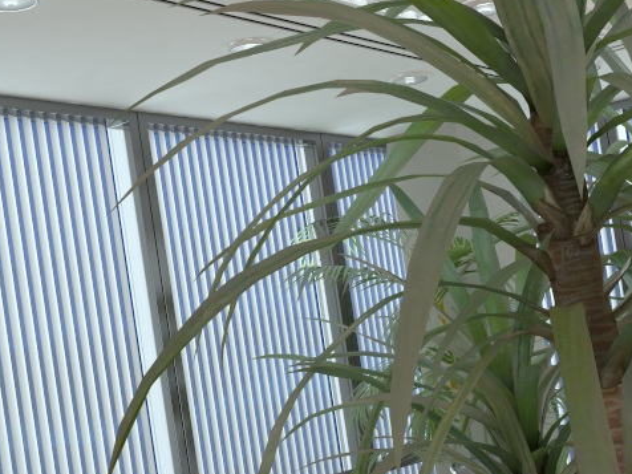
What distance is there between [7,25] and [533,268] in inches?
174

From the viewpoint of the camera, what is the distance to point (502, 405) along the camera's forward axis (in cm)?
103

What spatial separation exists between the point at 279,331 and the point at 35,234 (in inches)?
73.4

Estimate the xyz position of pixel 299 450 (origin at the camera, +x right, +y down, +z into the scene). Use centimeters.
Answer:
(-11, 137, 748)

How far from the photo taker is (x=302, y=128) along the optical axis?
7.80 meters

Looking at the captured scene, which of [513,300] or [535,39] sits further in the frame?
[513,300]

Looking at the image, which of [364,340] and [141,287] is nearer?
[141,287]

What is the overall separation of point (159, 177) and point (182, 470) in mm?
1701

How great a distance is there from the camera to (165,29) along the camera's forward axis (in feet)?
17.6

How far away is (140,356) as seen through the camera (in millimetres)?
6630

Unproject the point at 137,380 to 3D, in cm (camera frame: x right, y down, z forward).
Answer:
(-97, 79, 651)

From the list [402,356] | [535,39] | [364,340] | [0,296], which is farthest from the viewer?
[364,340]

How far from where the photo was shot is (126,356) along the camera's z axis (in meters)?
6.52

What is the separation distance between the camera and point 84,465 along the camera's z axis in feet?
20.3

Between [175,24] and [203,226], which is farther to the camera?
[203,226]

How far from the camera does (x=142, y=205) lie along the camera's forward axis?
666cm

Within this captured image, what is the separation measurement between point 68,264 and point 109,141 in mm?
798

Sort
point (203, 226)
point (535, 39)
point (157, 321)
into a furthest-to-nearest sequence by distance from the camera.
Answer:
point (203, 226)
point (157, 321)
point (535, 39)

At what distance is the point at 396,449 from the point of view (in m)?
0.67

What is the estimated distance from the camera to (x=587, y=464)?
71 centimetres

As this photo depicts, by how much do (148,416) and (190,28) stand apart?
2.30m

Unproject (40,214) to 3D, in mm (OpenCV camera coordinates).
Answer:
(-1402, -106, 6258)

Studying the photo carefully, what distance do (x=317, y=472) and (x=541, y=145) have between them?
269 inches
